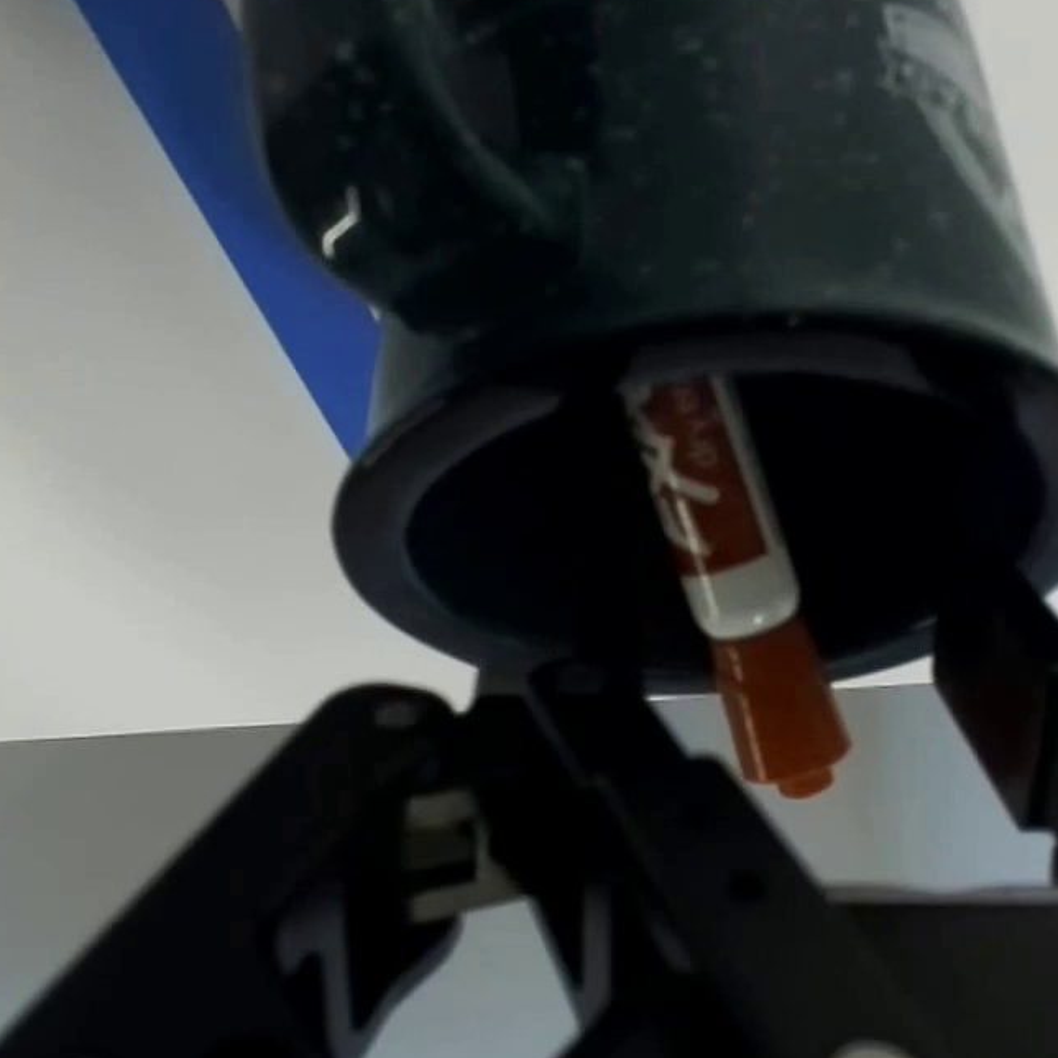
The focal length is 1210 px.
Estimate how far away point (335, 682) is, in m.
0.440
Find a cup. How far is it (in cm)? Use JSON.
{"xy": [692, 145], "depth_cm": 13.8}
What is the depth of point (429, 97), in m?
0.119
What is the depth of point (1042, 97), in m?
0.210
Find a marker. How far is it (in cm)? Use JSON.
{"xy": [715, 505], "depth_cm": 17.7}
